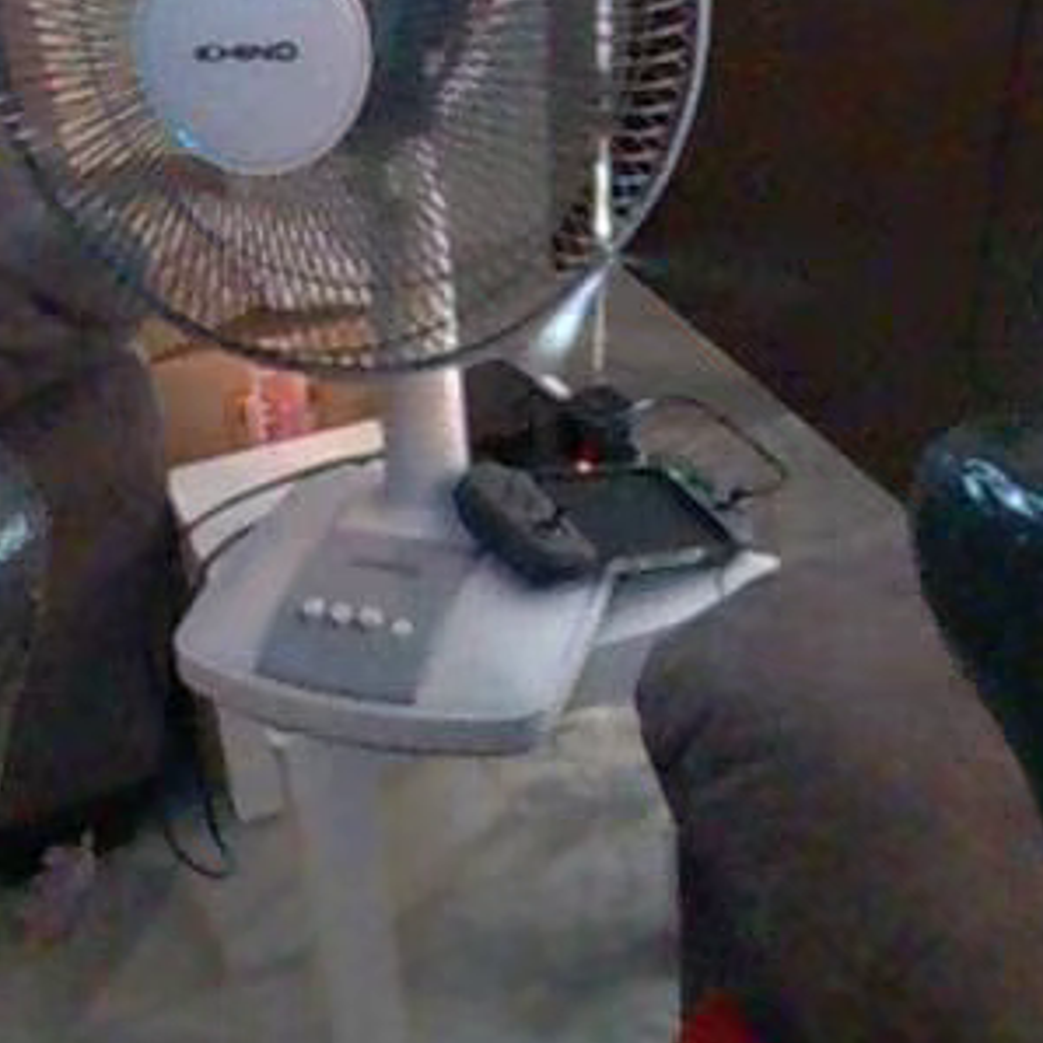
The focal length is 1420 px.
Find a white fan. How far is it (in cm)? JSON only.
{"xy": [334, 26], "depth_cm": 56.1}
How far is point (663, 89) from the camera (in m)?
0.606
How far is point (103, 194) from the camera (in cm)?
71.5
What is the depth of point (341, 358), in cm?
71.6
